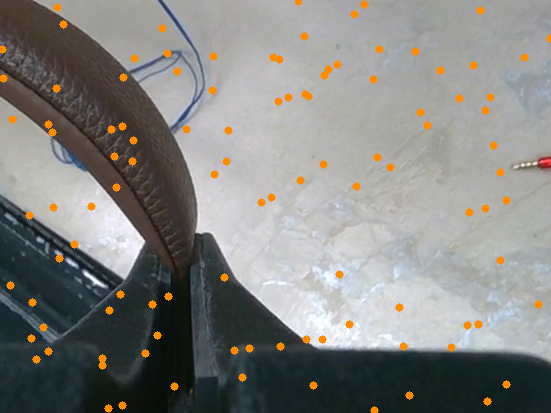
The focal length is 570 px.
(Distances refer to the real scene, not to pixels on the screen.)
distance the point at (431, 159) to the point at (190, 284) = 296 mm
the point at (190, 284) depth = 106 mm
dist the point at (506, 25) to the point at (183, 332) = 336 mm
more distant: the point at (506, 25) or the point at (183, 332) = the point at (506, 25)
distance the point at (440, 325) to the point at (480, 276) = 39 mm
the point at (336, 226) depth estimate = 393 mm
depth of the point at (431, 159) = 377 mm
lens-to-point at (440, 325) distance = 380 mm
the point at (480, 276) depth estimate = 373 mm
